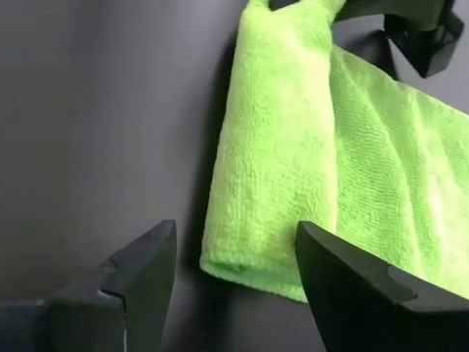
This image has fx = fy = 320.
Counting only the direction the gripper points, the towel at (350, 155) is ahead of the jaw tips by 2.5 inches.
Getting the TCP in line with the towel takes 2.5 inches right and 0.3 inches up.
